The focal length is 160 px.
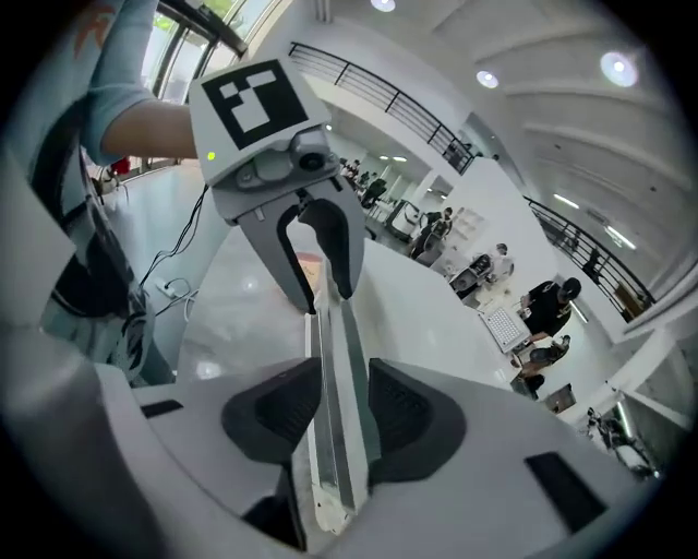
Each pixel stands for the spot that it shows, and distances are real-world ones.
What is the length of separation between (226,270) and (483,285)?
382.2 cm

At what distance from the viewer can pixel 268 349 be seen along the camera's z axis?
30.8 cm

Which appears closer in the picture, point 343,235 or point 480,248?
point 343,235

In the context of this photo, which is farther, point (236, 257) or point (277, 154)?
point (236, 257)

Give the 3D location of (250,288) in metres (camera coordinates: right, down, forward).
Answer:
(-0.254, 0.026, 0.386)

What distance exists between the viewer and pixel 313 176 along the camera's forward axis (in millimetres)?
118

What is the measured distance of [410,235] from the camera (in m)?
4.66

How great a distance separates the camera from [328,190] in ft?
0.43

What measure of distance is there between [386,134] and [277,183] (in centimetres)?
531.6

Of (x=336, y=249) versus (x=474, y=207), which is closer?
(x=336, y=249)

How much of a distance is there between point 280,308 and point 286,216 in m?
0.33

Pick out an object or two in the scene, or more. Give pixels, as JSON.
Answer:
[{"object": "handle", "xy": [333, 361]}]

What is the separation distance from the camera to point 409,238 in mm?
4726

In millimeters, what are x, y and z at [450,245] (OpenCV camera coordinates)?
(2578, -851, 3727)

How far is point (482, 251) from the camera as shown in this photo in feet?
9.67

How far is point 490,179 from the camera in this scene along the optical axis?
2.98m

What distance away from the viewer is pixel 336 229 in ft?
0.52

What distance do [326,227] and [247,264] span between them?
15.04 inches
